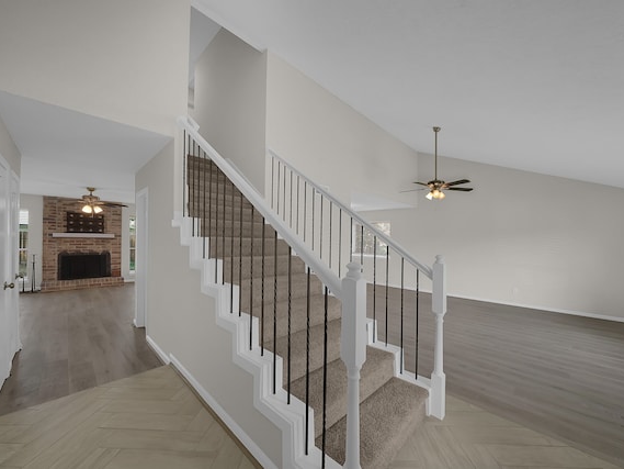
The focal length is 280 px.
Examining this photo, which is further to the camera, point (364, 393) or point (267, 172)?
point (267, 172)

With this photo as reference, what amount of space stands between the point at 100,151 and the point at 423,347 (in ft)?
14.1

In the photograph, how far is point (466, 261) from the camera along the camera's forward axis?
21.2ft

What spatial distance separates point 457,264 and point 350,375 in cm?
633

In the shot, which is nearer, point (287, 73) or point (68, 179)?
point (287, 73)

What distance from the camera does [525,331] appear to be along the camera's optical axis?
4201mm

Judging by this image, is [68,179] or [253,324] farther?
[68,179]

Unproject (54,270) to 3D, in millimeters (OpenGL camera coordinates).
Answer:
(-6208, -873, -7129)

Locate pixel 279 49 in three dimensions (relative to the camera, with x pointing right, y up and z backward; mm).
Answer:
(-393, 2246, -3488)

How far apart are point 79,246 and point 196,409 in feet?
24.7

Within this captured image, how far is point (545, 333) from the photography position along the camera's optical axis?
13.5 ft

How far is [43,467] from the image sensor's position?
1.60 metres

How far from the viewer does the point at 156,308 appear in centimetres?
315

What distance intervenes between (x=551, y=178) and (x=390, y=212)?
3494 mm

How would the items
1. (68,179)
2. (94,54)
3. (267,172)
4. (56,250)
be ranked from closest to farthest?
1. (94,54)
2. (267,172)
3. (68,179)
4. (56,250)

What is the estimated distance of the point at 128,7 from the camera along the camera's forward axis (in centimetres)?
248

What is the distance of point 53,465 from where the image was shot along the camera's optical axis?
1612mm

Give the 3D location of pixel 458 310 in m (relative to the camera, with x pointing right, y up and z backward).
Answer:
(2.84, -1.45, -5.37)

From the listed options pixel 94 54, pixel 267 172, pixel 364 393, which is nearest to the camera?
pixel 364 393

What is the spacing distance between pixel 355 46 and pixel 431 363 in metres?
3.35

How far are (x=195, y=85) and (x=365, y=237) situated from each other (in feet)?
19.3

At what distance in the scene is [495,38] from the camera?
80.9 inches

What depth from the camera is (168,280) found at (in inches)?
111
